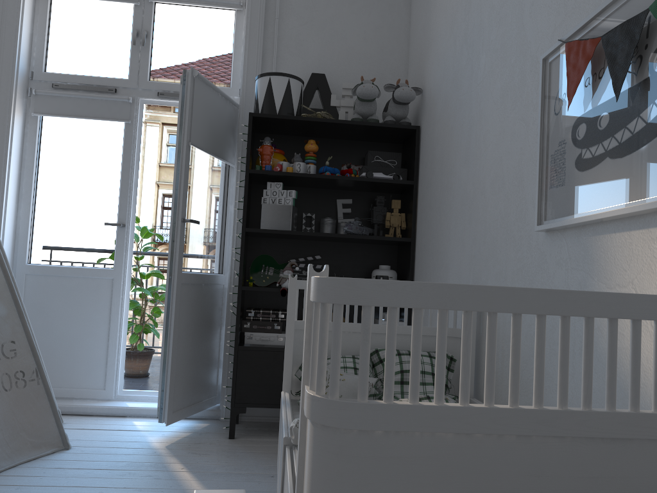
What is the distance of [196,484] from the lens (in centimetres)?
222

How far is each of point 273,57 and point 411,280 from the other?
5.15 feet

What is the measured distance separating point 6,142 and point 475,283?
2702 mm

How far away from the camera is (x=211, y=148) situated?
312 centimetres

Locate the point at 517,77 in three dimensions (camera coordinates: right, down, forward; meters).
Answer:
(0.60, -0.55, 1.81)

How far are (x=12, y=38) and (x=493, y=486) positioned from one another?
356cm

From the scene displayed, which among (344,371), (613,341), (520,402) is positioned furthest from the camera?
(344,371)

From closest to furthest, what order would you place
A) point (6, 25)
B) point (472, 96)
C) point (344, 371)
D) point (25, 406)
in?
point (344, 371) → point (472, 96) → point (25, 406) → point (6, 25)

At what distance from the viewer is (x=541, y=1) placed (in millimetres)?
1667

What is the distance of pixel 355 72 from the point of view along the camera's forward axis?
344 cm

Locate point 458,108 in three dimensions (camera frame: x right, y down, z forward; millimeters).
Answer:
(551, -603, 2412)

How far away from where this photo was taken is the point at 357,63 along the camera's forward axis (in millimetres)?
3444

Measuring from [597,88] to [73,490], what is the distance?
214cm

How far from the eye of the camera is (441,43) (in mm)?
2750

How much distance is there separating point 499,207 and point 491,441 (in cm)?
133

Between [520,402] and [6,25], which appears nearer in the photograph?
[520,402]

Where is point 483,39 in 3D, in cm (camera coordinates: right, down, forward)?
(59, -80, 215)

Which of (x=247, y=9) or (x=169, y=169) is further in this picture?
(x=169, y=169)

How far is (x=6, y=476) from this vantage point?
7.18 ft

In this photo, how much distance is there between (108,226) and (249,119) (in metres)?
1.14

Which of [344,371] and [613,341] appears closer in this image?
[613,341]

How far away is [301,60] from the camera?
11.2ft

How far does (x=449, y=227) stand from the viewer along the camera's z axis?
2439 millimetres
